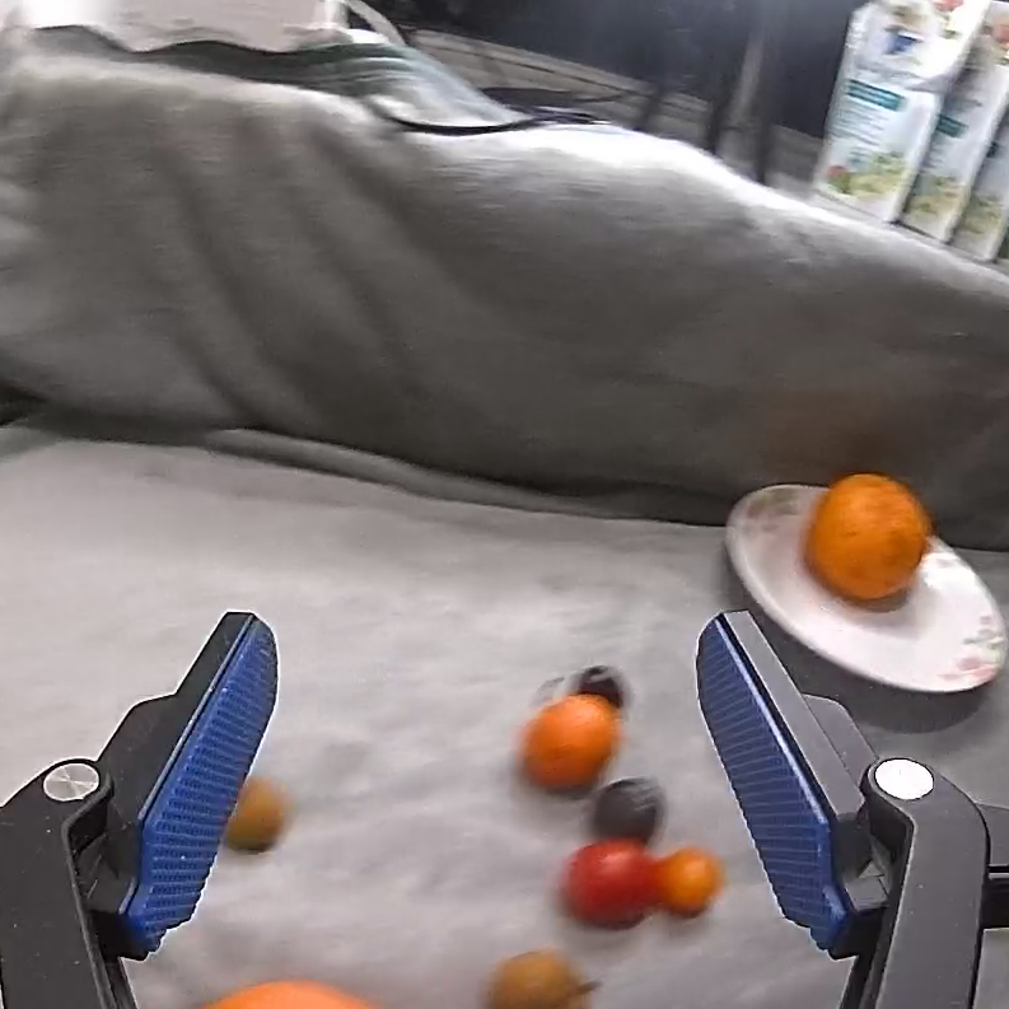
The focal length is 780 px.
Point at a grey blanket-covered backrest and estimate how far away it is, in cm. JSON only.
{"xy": [181, 250], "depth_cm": 36.5}
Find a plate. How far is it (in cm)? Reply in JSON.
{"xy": [937, 640], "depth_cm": 38.8}
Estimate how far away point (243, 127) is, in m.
0.34
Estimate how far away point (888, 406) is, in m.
0.43
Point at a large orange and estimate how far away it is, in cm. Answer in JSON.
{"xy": [867, 537], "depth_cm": 39.4}
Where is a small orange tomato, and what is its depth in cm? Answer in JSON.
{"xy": [690, 876], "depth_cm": 23.0}
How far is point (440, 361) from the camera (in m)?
0.39
